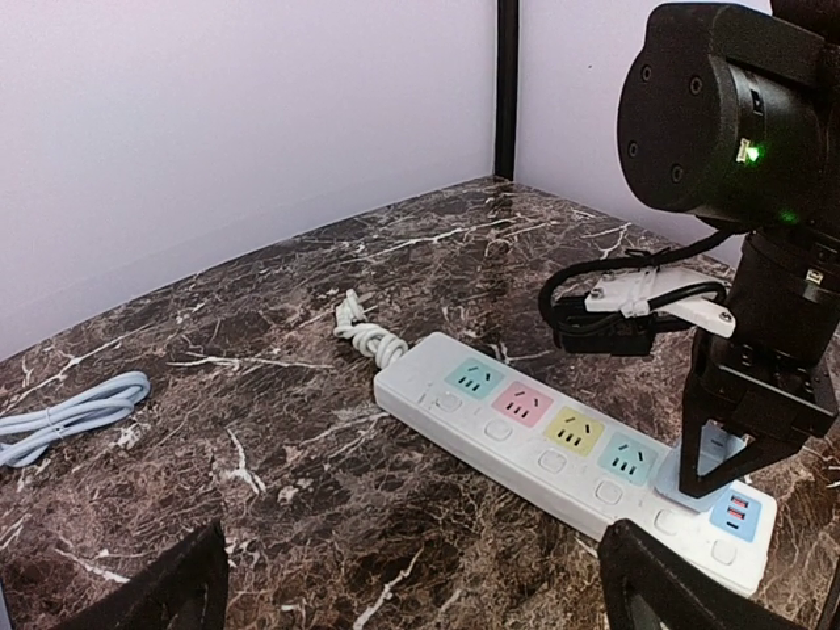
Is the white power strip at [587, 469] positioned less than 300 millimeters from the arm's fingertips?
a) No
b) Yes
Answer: b)
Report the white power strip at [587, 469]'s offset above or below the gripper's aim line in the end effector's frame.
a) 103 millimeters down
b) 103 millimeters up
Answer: a)
